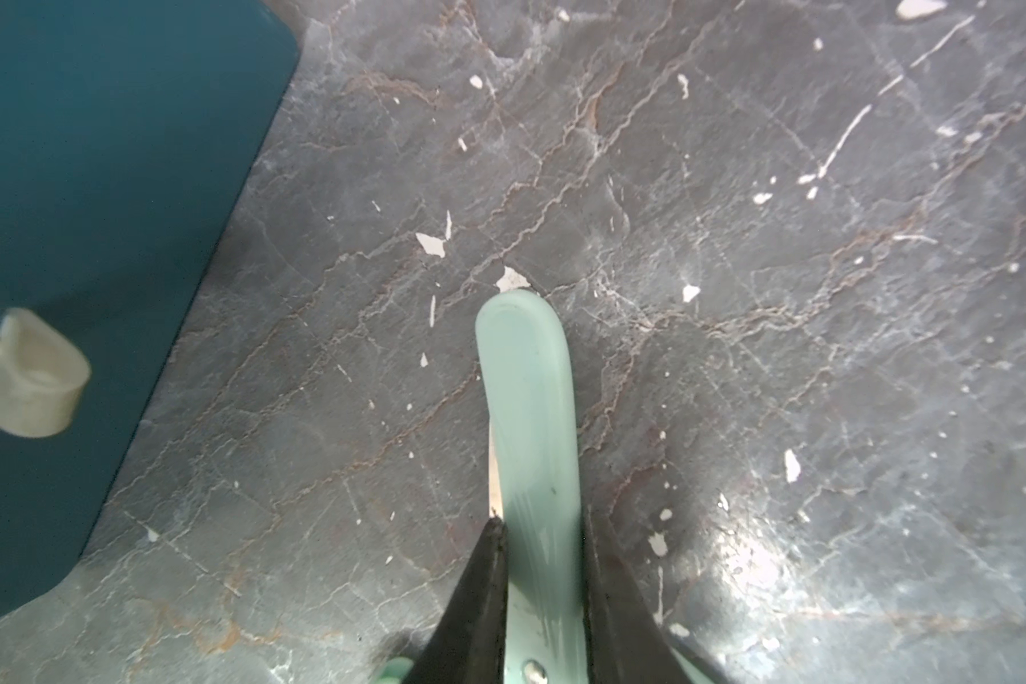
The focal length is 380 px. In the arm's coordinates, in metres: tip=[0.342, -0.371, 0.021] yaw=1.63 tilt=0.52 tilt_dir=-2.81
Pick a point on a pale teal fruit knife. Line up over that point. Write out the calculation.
Pale teal fruit knife: at (535, 425)
Going straight down, the gripper lands at: (547, 543)
Gap right in the picture ≈ -0.001 m
Gap up in the picture ≈ 0.028 m
Picture right, in the arm's axes = (cos(yaw), sin(yaw)) = (cos(1.63), sin(1.63)) = (-0.059, 0.998)
Picture up, in the arm's axes = (-sin(yaw), cos(yaw)) = (-0.998, -0.059)
Move = gap right · picture right + gap up · picture up = -0.001 · (-0.059, 0.998) + 0.028 · (-0.998, -0.059) = (-0.028, -0.003) m
Goal = tip + move = (0.342, -0.371) + (-0.028, -0.003) = (0.314, -0.374) m
Length of the move = √((-0.028)² + (-0.003)²) = 0.028 m
Lined up already (within 0.02 m)? 0.028 ≥ 0.02, so no
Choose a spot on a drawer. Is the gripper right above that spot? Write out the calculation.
Drawer: at (118, 176)
Going straight down, the gripper lands at: (547, 543)
Gap right in the picture ≈ -0.098 m
Gap up in the picture ≈ 0.083 m
Picture right, in the arm's axes = (cos(yaw), sin(yaw)) = (cos(1.63), sin(1.63)) = (-0.059, 0.998)
Picture up, in the arm's axes = (-sin(yaw), cos(yaw)) = (-0.998, -0.059)
Move = gap right · picture right + gap up · picture up = -0.098 · (-0.059, 0.998) + 0.083 · (-0.998, -0.059) = (-0.077, -0.103) m
Goal = tip + move = (0.342, -0.371) + (-0.077, -0.103) = (0.265, -0.474) m
Length of the move = √((-0.077)² + (-0.103)²) = 0.129 m
Lined up (within 0.02 m)? 0.129 ≥ 0.02, so no
